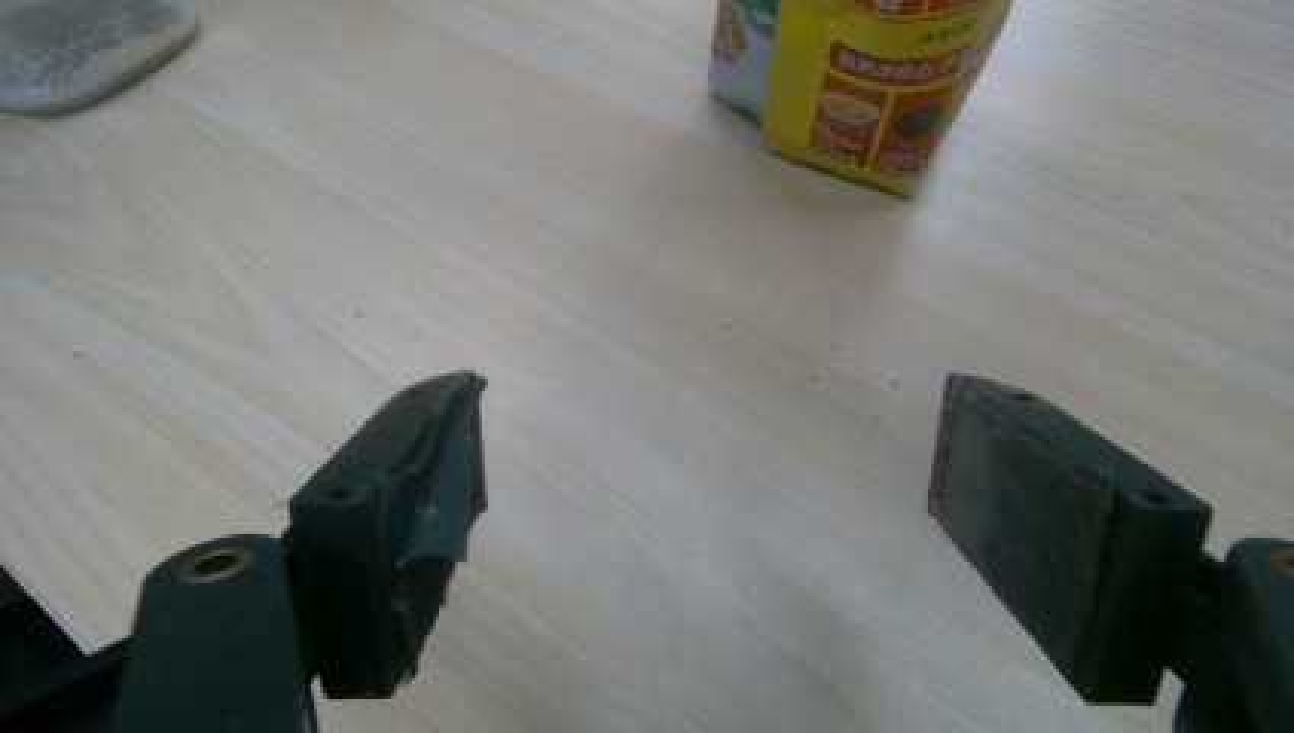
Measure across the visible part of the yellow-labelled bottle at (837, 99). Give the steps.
Actual size ≈ 7.2 cm
Edges: (718, 99), (965, 99)
Size in the image = 965 - 718 = 247 px
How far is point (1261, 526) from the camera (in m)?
0.140
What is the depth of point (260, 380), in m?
0.159
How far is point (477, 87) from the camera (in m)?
0.222
